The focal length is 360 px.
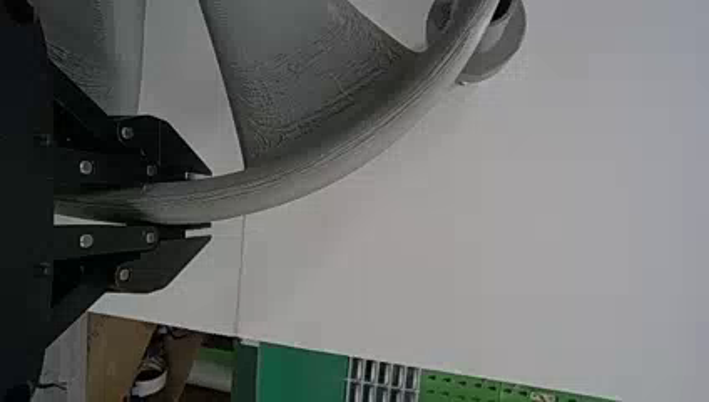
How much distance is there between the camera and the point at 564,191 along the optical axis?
324 millimetres

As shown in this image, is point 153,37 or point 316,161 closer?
point 316,161

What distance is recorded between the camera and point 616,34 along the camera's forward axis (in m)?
0.312

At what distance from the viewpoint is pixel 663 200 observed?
1.025ft

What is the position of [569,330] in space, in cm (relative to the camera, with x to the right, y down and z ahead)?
(19.6, 11.6, 32.8)

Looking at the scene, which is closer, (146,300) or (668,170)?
(668,170)

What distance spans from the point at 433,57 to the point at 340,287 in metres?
0.269

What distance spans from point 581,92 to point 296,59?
11.22 inches

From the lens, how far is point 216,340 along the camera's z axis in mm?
1077

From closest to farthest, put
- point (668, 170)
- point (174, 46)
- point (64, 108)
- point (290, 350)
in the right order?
point (64, 108) → point (668, 170) → point (174, 46) → point (290, 350)

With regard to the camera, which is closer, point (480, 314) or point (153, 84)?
point (480, 314)

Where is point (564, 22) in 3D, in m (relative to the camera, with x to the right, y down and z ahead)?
(0.185, -0.162, 0.318)

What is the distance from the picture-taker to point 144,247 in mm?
111

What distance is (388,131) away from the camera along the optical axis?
126mm

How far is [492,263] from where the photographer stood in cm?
33.6

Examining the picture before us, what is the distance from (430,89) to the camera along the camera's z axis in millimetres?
127

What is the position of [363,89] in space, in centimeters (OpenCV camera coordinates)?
(0.3, -4.7, 14.8)

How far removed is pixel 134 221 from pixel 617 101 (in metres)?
0.374

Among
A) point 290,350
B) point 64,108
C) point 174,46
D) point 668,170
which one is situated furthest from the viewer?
point 290,350

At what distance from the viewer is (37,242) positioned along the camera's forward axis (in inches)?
2.88

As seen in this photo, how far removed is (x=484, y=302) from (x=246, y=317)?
0.780 feet

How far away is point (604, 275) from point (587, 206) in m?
0.064

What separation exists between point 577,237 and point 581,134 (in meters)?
0.092
